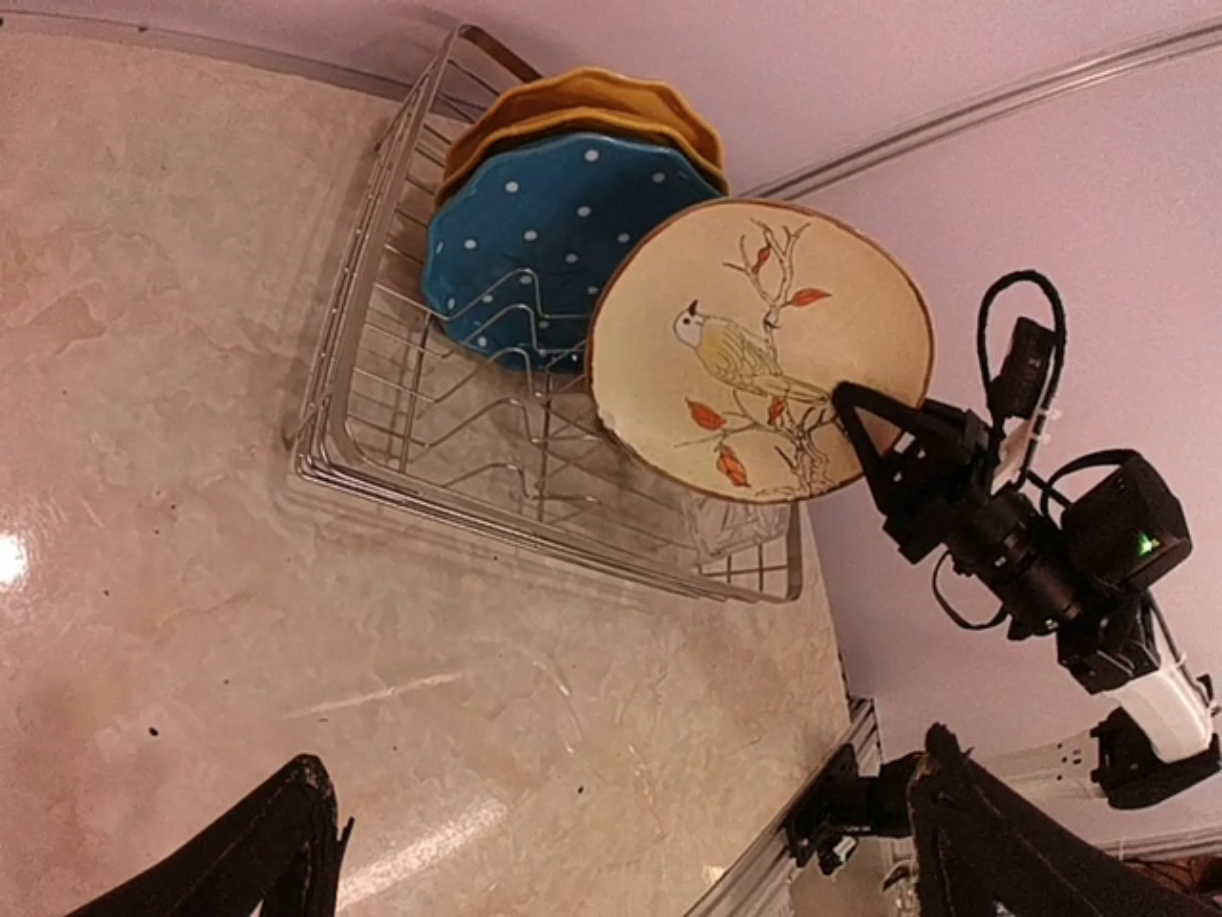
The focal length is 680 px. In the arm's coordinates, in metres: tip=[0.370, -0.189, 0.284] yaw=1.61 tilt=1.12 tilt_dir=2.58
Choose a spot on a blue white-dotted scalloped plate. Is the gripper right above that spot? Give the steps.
Blue white-dotted scalloped plate: at (527, 243)
Spot straight below the gripper: (184, 715)
Error right in the picture ≈ 0.126 m
Error up in the picture ≈ 0.279 m
Picture right, in the arm's axes = (cos(yaw), sin(yaw)) = (cos(1.61), sin(1.61)) = (-0.039, 0.999)
Picture up, in the arm's axes = (-sin(yaw), cos(yaw)) = (-0.999, -0.039)
Move = error right × picture right + error up × picture up = 0.126 × (-0.039, 0.999) + 0.279 × (-0.999, -0.039) = (-0.284, 0.115) m
Target = tip + move = (0.370, -0.189) + (-0.284, 0.115) = (0.086, -0.074) m
Distance to move = √((-0.284)² + 0.115²) = 0.306 m
Lined up (within 0.02 m)? 0.306 ≥ 0.02, so no
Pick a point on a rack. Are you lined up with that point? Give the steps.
Rack: at (422, 428)
Spot straight below the gripper: (184, 715)
Error right in the picture ≈ 0.127 m
Error up in the picture ≈ 0.187 m
Picture right, in the arm's axes = (cos(yaw), sin(yaw)) = (cos(1.61), sin(1.61)) = (-0.039, 0.999)
Picture up, in the arm's axes = (-sin(yaw), cos(yaw)) = (-0.999, -0.039)
Move = error right × picture right + error up × picture up = 0.127 × (-0.039, 0.999) + 0.187 × (-0.999, -0.039) = (-0.192, 0.120) m
Target = tip + move = (0.370, -0.189) + (-0.192, 0.120) = (0.178, -0.069) m
Distance to move = √((-0.192)² + 0.120²) = 0.226 m
Lined up (within 0.02 m)? 0.226 ≥ 0.02, so no
